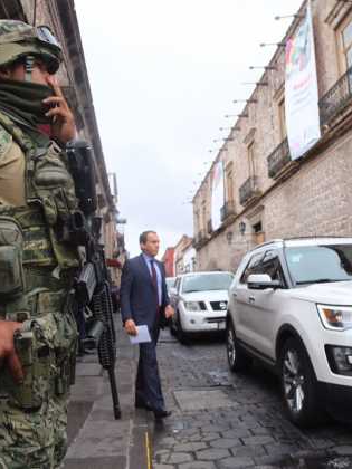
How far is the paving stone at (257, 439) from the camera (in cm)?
378.5
